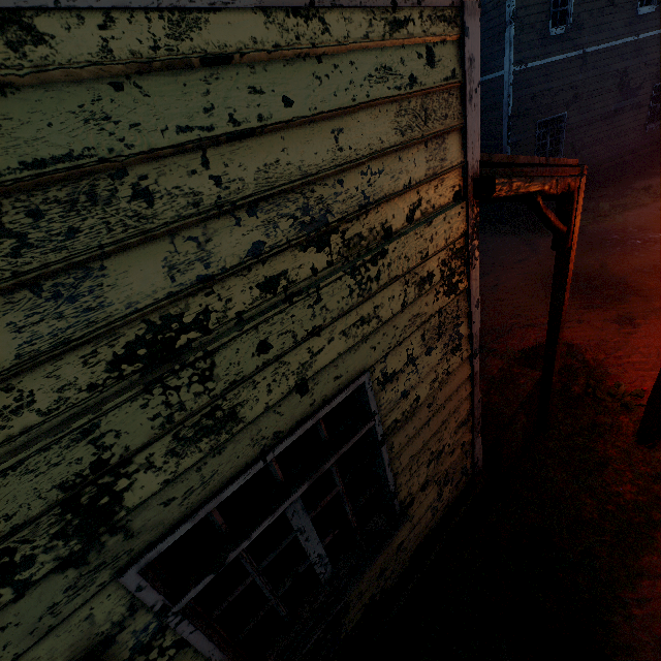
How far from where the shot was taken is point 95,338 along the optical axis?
103cm

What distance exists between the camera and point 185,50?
995 millimetres

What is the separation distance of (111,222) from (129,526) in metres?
1.10

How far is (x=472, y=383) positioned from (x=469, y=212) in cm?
155

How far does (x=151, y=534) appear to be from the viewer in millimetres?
1306

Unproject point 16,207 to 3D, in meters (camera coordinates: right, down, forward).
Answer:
(-0.81, -0.32, 0.85)

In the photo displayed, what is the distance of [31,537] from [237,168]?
139cm

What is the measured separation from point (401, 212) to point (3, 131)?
1590 mm

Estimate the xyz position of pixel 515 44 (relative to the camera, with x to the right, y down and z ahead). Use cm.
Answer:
(576, -887, 1027)

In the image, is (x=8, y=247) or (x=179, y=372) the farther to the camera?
(x=179, y=372)

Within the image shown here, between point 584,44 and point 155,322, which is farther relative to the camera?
point 584,44

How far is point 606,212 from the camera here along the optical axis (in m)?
11.6

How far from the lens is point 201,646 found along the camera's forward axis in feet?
5.17

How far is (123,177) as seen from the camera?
0.98 metres

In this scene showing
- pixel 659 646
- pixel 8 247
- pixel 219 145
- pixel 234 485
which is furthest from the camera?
pixel 659 646

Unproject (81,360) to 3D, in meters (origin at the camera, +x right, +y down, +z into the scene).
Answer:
(-0.77, 0.09, 1.03)

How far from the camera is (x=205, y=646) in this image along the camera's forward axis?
1589 mm

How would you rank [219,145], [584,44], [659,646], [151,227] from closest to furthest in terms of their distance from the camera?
1. [151,227]
2. [219,145]
3. [659,646]
4. [584,44]

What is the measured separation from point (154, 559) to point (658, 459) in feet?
18.9

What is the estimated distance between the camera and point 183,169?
1080 mm

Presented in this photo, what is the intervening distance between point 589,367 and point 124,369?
674 cm

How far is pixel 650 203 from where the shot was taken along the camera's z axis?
1158cm
